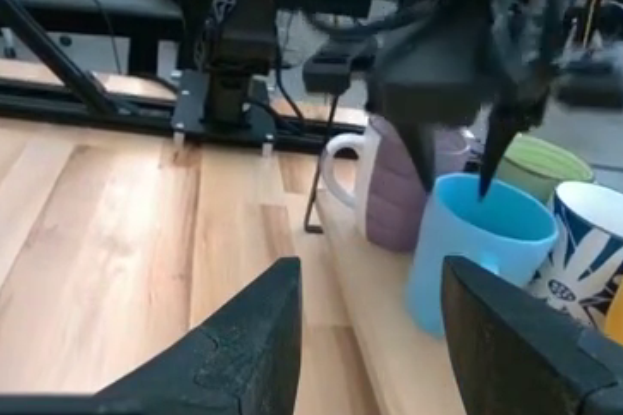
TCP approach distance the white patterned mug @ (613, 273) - 22.8 cm
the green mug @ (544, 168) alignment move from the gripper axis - Right by 16.3 cm; down by 9.0 cm
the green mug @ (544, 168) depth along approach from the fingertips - 32.4 cm
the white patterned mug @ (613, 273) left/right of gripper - Right
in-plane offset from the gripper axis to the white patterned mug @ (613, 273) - Right by 17.9 cm; down by 13.0 cm
